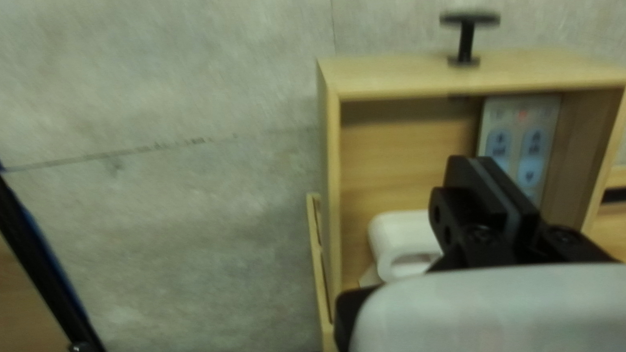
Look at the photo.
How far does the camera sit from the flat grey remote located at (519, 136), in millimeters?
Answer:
roughly 267 mm
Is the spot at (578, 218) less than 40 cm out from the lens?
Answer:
yes
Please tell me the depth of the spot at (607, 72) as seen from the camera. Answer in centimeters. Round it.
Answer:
roughly 21 cm
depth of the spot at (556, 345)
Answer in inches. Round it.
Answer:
roughly 3 in
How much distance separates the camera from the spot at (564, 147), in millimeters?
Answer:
roughly 263 mm
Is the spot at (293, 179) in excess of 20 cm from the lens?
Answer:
yes
